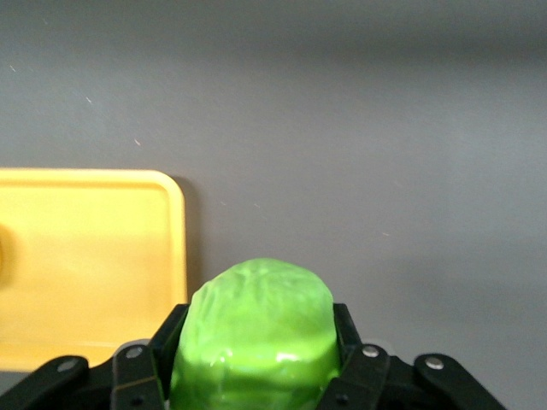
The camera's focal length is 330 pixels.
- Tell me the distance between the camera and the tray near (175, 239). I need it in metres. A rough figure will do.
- 0.41 m.
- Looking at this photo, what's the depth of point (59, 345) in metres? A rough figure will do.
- 0.45 m.
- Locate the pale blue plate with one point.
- I can't find the pale blue plate in this picture.
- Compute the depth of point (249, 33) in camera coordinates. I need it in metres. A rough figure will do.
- 0.40 m.
